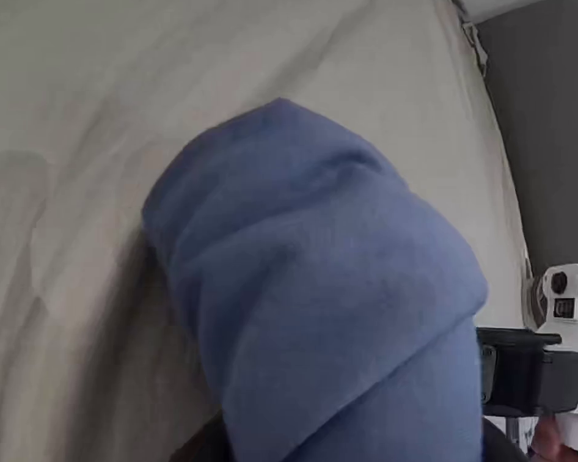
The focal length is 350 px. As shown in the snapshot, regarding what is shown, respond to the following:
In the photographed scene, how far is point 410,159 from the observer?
0.935 feet

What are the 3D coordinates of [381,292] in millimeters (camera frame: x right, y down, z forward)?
(18, 12, 65)

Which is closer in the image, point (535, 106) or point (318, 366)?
point (318, 366)

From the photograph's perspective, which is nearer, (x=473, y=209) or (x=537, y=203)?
(x=473, y=209)

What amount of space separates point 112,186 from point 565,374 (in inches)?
8.79

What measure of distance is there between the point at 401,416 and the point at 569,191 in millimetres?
1032

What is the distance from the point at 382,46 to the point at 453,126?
0.20m

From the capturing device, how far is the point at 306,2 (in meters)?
0.22

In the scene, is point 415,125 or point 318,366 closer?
point 318,366

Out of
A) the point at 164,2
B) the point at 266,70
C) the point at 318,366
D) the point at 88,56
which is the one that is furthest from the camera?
the point at 266,70

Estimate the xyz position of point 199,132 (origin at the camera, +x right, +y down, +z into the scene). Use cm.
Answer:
(-3.6, -3.9, 13.3)

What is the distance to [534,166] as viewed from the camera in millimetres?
835

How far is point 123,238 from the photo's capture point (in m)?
0.10

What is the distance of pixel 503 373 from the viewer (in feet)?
0.50

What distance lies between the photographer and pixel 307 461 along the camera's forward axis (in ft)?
0.19

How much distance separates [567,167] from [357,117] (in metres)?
0.91

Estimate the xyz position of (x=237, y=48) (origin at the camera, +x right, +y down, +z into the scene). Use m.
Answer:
(-0.029, -0.089, 0.158)

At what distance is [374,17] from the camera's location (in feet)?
1.02

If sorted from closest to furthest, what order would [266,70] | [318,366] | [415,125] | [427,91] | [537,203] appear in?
[318,366]
[266,70]
[415,125]
[427,91]
[537,203]

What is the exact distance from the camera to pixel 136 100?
11.5 cm

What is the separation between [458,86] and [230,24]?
1.816 ft

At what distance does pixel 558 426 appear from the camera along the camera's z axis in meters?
0.15

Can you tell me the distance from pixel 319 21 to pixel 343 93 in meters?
0.06
